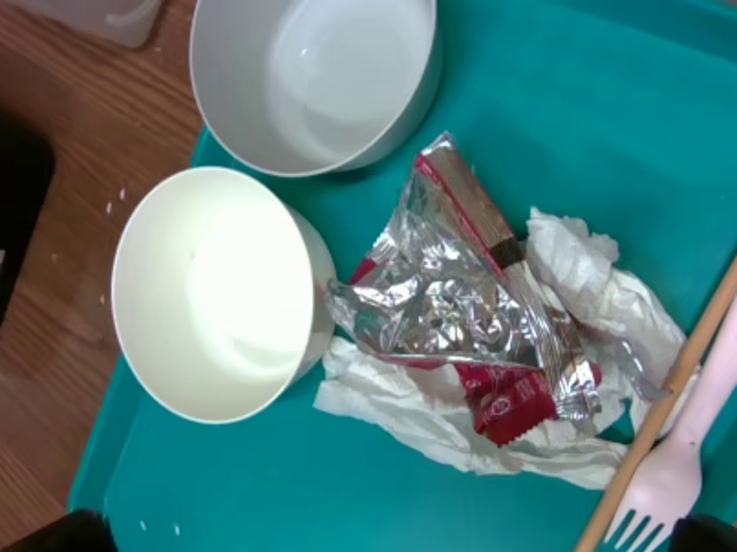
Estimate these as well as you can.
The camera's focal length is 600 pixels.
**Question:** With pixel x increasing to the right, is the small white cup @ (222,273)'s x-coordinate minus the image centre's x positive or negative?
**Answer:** negative

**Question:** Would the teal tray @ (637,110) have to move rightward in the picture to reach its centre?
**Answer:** no

